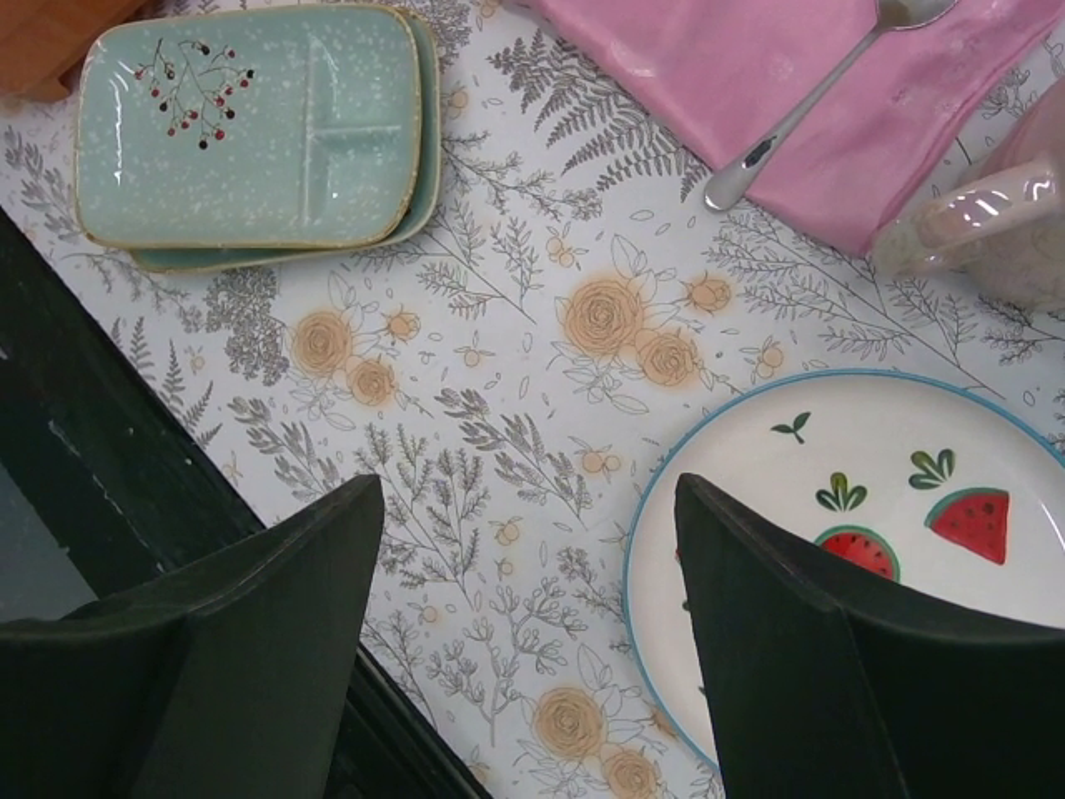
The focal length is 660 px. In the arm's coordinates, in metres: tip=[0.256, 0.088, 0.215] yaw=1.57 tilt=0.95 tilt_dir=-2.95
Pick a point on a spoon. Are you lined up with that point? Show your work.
Spoon: pixel (738, 170)
Spot straight below the gripper: (628, 462)
Error right in the picture: about 0.057 m
Error up in the picture: about 0.148 m
Picture right, in the arm's axes = (cos(yaw), sin(yaw)) = (cos(1.57), sin(1.57)) = (0.001, 1.000)
Picture up, in the arm's axes = (-sin(yaw), cos(yaw)) = (-1.000, 0.001)
Move = error right * picture right + error up * picture up = 0.057 * (0.001, 1.000) + 0.148 * (-1.000, 0.001) = (-0.148, 0.057) m
New position = tip + move = (0.256, 0.088) + (-0.148, 0.057) = (0.108, 0.145) m
Distance to move = sqrt((-0.148)^2 + 0.057^2) = 0.159 m
Lined up (within 0.02 m)? 0.159 >= 0.02, so no
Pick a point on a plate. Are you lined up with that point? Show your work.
Plate: pixel (290, 107)
Spot straight below the gripper: (628, 462)
Error right in the picture: about -0.190 m
Error up in the picture: about 0.202 m
Picture right, in the arm's axes = (cos(yaw), sin(yaw)) = (cos(1.57), sin(1.57)) = (0.001, 1.000)
Picture up, in the arm's axes = (-sin(yaw), cos(yaw)) = (-1.000, 0.001)
Move = error right * picture right + error up * picture up = -0.190 * (0.001, 1.000) + 0.202 * (-1.000, 0.001) = (-0.202, -0.190) m
New position = tip + move = (0.256, 0.088) + (-0.202, -0.190) = (0.054, -0.102) m
Distance to move = sqrt((-0.202)^2 + (-0.190)^2) = 0.277 m
Lined up (within 0.02 m)? 0.277 >= 0.02, so no
